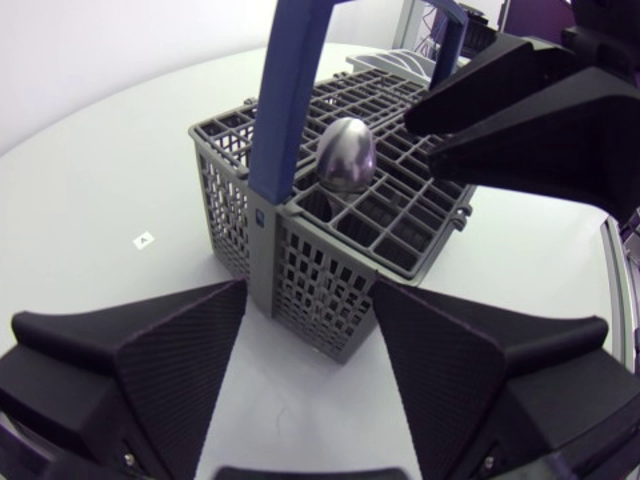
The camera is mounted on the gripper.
(1) Under 0.3 m from the camera, point [267, 400]?
Solution: Yes
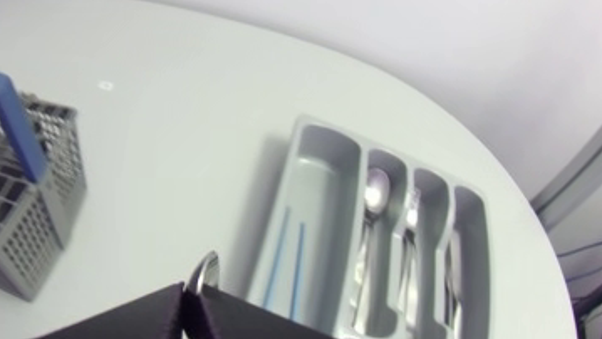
(2) Under 0.28 m from the camera, point [409, 311]?
Solution: No
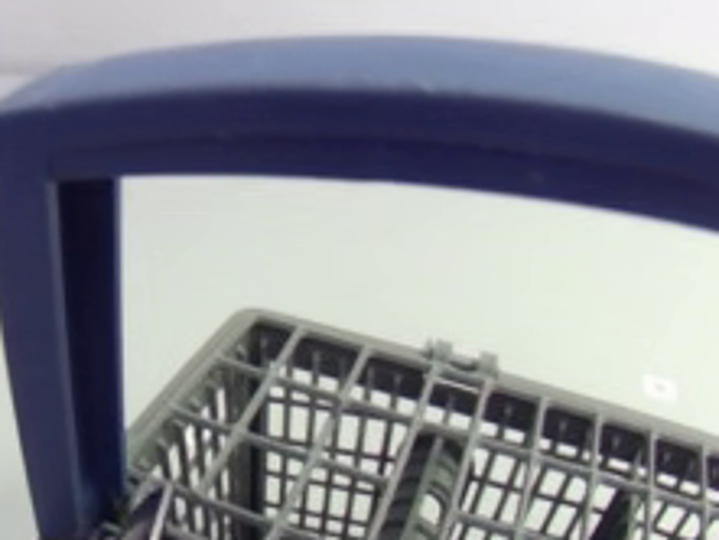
(3) Under 0.2 m from the camera, point [180, 336]?
Solution: No
